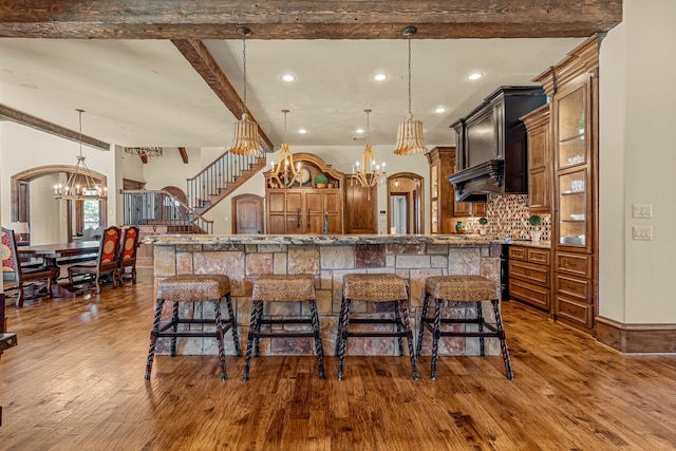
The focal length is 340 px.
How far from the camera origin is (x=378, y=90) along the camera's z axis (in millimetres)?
4871

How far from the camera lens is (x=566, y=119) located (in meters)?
3.72

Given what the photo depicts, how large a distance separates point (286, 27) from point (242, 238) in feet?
5.94

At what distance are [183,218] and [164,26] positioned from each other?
6.89 m

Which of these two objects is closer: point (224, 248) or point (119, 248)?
point (224, 248)

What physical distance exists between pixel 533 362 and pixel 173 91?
538 centimetres

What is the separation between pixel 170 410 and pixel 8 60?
15.5 feet

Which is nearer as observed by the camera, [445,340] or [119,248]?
[445,340]

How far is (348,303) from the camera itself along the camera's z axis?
246cm

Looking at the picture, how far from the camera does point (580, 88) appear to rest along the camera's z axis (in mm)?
3461

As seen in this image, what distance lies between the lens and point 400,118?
623cm

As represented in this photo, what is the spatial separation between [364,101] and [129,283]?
17.3 feet

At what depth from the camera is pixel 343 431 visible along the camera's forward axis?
1812 millimetres

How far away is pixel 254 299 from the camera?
2.40 meters

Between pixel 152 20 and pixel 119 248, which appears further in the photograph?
pixel 119 248

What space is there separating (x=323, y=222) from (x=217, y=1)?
17.3 ft

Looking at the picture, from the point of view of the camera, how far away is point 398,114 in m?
6.01

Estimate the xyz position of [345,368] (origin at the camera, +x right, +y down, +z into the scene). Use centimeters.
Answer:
(6, 107, 256)

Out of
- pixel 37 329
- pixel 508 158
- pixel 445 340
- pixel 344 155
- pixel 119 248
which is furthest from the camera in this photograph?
pixel 344 155

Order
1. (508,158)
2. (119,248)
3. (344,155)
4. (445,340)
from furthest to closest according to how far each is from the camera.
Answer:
(344,155), (119,248), (508,158), (445,340)

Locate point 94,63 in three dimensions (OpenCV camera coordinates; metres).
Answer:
(-2.90, -1.92, 4.07)

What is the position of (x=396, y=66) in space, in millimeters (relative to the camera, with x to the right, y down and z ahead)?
(703, -1913, 4102)

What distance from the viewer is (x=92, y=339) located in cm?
325
